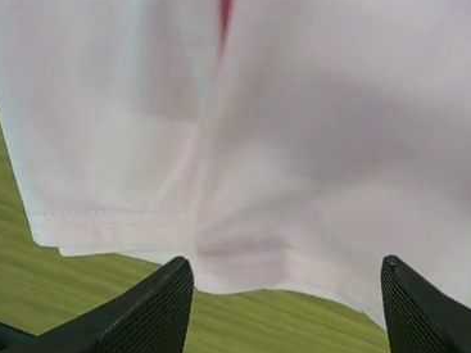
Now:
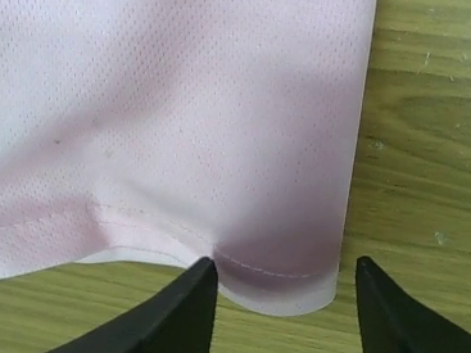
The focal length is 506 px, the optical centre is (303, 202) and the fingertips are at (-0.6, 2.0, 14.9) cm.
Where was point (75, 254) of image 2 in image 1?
[269, 283]
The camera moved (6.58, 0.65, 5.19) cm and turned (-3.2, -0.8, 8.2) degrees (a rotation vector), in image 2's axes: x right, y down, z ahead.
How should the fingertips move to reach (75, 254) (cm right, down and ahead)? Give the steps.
Match in image 1: (269, 283)
Lens distortion: small
Without the rotation = (269, 283) rotated by (3.2, 0.8, -8.2) degrees = (286, 258)
Disparity in x = 286 − 75 = 211 px
Pixels from centre = 286 − 303 = -17 px
Depth = (focal length × move right − pixels from centre × move ahead) ÷ disparity = (506 × 6.58 − (-17) × 5.19) ÷ 211 = (3329.48 − (-88.23)) ÷ 211 = 3417.71 ÷ 211 = 16.2 cm
Right of the camera = (x − centre x) × depth ÷ focal length = (75 − 303) × 16.2 ÷ 506 = -7.3 cm
Down from the camera = (y − centre y) × depth ÷ focal length = (254 − 202) × 16.2 ÷ 506 = 1.7 cm
Offset = (right, down, depth) − fingertips = (-7.3, 1.7, 16.2) − (-0.6, 2.0, 14.9) = (-6.7, -0.3, 1.3) cm
Would the fingertips close on that exact spot? no
